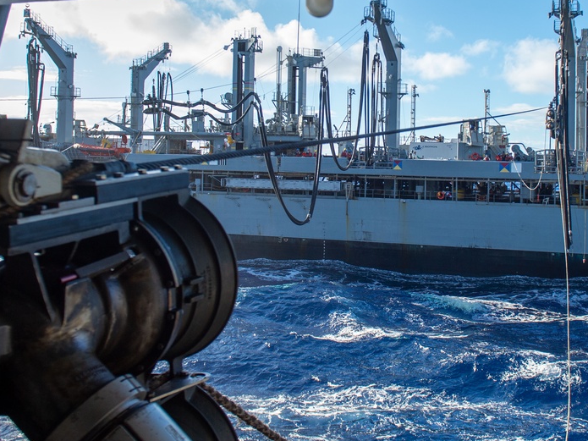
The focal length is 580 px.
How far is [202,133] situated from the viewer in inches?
1279

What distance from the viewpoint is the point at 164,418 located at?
1.95 meters

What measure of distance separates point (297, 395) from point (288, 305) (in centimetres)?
704

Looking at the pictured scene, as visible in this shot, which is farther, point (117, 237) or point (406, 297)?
point (406, 297)

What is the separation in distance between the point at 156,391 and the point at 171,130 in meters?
31.7

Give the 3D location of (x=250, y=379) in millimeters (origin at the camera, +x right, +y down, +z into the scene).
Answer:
(-1035, 3772, 13911)

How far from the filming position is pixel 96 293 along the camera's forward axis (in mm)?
2184

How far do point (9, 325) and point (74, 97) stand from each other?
2731 centimetres

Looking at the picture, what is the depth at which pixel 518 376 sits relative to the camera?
1521cm

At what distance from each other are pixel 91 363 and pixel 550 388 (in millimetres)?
14698

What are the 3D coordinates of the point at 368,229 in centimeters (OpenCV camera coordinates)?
(343, 42, 2730)

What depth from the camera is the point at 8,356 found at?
1.93 m

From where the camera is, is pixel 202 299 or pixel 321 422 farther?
pixel 321 422

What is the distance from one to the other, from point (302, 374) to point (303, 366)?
20.8 inches

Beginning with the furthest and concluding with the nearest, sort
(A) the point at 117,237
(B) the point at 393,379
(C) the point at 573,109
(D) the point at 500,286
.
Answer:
(C) the point at 573,109
(D) the point at 500,286
(B) the point at 393,379
(A) the point at 117,237

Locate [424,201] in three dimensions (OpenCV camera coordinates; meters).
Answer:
(5.86, -0.89, 26.68)

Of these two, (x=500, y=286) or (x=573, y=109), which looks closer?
(x=500, y=286)

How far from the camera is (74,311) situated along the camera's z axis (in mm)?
2044

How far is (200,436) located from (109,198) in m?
1.30

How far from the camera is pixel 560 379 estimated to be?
1494 cm

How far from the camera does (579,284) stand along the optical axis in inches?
954

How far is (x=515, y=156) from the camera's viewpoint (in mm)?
33322

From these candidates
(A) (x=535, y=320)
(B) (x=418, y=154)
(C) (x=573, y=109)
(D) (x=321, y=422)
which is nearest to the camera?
(D) (x=321, y=422)
